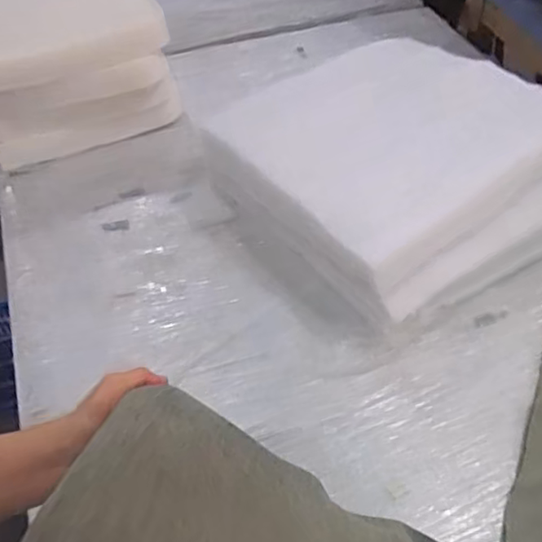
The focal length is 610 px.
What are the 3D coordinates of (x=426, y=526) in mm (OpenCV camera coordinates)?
(205, 336, 757)

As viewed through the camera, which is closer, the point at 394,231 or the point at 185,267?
the point at 394,231

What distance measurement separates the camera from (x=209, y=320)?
3.403ft

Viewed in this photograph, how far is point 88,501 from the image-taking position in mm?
355

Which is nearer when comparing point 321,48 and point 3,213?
point 3,213

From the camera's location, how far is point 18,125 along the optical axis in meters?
1.301

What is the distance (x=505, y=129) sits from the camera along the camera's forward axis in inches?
42.01

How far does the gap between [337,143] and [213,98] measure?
1.799 ft

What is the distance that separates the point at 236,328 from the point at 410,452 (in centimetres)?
35.1

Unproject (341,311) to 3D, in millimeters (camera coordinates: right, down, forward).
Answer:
(118, 73, 1006)

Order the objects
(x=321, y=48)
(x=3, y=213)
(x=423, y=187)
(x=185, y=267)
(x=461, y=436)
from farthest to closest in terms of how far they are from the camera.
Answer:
(x=321, y=48) > (x=3, y=213) > (x=185, y=267) > (x=423, y=187) > (x=461, y=436)

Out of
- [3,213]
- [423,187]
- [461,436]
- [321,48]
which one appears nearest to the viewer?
[461,436]

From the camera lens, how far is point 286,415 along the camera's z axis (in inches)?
35.01

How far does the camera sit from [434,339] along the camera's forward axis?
3.170 ft

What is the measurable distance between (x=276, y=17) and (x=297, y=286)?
1.020 metres

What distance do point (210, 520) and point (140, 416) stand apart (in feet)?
0.423

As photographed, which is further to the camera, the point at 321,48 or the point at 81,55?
the point at 321,48

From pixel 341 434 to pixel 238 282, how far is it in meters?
0.352

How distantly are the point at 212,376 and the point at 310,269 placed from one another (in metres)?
0.249

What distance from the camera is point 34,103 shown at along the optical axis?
129.2 cm

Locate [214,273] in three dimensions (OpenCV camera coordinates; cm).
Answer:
(-9.7, 1.2, 111.6)

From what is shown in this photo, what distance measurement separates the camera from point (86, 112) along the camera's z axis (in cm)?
133.6

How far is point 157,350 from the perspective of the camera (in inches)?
39.16
